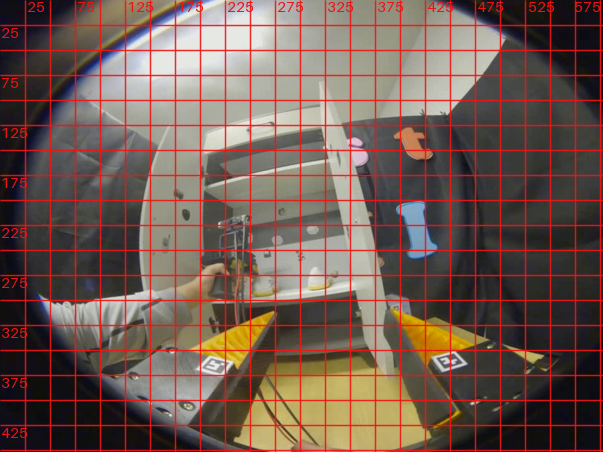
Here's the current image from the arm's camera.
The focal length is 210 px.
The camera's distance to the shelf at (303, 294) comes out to 53.5 centimetres.
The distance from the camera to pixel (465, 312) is 71.8 centimetres.
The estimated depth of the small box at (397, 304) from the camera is 47.1 centimetres.
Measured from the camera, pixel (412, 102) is 135.3 centimetres away.
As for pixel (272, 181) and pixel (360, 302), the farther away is pixel (272, 181).
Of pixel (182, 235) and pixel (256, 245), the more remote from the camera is pixel (256, 245).
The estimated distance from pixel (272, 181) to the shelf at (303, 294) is 48.8 centimetres.
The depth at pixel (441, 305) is 75.5 centimetres.
